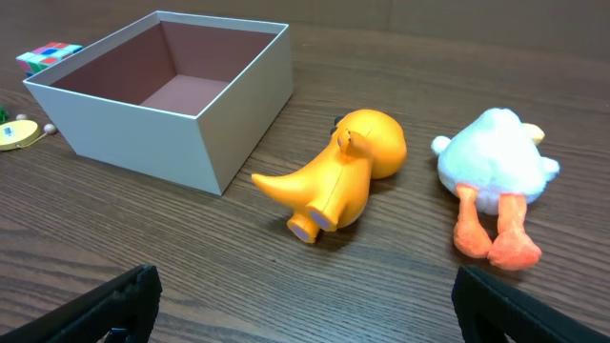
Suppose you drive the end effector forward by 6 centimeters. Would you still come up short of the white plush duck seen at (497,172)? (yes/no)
yes

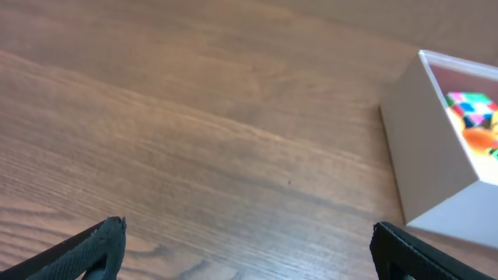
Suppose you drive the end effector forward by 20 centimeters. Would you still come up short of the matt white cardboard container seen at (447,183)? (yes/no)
no

